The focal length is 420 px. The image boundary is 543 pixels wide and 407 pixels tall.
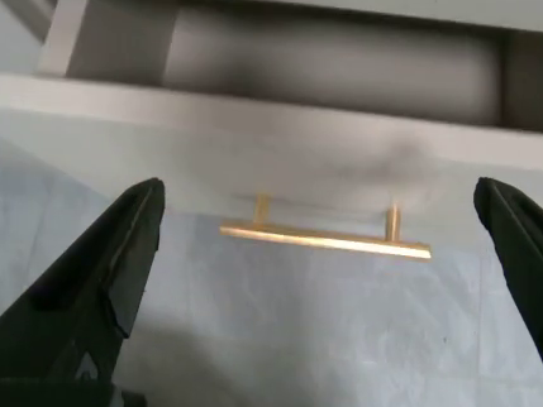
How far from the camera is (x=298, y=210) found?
1.116ft

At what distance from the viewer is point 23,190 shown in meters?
0.75

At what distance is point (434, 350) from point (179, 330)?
0.40 meters

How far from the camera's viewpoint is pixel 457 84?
0.35 metres

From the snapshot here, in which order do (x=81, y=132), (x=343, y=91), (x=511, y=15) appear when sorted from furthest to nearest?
1. (x=343, y=91)
2. (x=81, y=132)
3. (x=511, y=15)

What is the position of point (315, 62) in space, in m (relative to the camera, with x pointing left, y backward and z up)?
(-0.039, -0.363, 0.124)

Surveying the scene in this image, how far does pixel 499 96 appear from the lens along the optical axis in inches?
13.51

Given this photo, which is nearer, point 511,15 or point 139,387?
point 511,15

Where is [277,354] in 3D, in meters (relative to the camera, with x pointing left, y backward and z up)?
(-0.010, -0.652, -0.235)

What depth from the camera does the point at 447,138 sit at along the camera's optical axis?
0.20 metres

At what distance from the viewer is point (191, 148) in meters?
0.24

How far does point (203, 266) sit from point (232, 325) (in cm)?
10.7

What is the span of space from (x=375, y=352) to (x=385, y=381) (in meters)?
0.04

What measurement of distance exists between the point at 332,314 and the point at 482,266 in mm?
253

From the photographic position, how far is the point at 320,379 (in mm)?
636

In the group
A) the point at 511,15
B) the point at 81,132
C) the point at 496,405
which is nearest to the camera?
the point at 511,15

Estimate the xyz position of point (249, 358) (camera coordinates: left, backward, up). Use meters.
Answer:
(0.033, -0.653, -0.241)

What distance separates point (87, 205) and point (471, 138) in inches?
26.57

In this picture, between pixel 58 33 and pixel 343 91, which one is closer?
pixel 58 33

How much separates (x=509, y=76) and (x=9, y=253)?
30.53 inches

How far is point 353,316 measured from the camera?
653 mm

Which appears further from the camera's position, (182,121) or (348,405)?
(348,405)

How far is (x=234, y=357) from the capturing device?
655 millimetres
